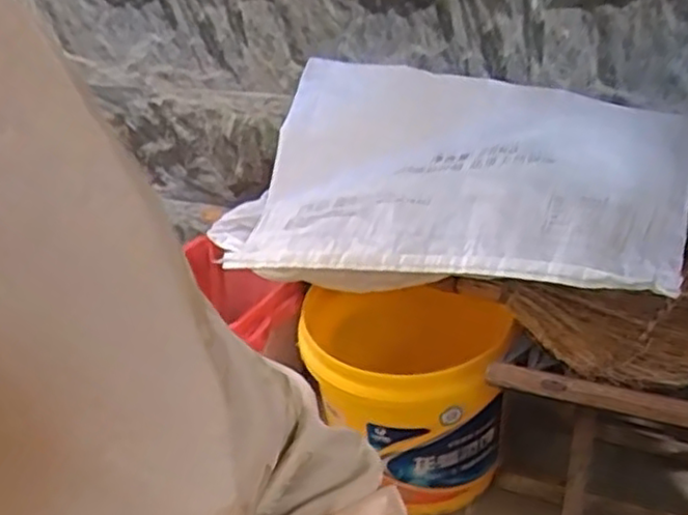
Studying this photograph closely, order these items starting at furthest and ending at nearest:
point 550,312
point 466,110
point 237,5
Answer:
point 237,5, point 466,110, point 550,312

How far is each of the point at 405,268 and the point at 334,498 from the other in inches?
17.71

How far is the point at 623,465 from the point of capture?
0.991 meters

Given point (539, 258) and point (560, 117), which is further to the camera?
point (560, 117)

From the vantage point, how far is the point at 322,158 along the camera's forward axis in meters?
0.954

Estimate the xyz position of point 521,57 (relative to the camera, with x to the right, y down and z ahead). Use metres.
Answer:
(0.211, -0.238, 0.883)

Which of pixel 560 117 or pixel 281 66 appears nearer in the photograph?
pixel 560 117

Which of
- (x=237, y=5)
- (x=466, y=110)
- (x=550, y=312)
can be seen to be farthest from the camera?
(x=237, y=5)

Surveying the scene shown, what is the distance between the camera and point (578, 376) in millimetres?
697

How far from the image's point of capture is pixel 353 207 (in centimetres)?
81.5

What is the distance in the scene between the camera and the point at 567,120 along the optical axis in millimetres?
823

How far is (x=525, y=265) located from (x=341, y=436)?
39.4cm

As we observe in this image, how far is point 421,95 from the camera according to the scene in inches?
36.86

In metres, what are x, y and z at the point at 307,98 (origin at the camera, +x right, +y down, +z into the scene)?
(-0.048, -0.209, 0.977)

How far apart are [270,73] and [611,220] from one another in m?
0.553

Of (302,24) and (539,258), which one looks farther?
(302,24)

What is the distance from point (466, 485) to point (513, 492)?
0.074 meters

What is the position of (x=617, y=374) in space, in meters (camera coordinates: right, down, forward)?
(0.253, 0.108, 0.675)

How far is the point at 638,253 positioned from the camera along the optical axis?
0.669 metres

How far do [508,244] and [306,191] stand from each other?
0.318 m

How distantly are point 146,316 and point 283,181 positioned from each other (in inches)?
31.14

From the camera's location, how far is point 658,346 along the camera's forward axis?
0.696 metres

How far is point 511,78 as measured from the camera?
91.1 cm
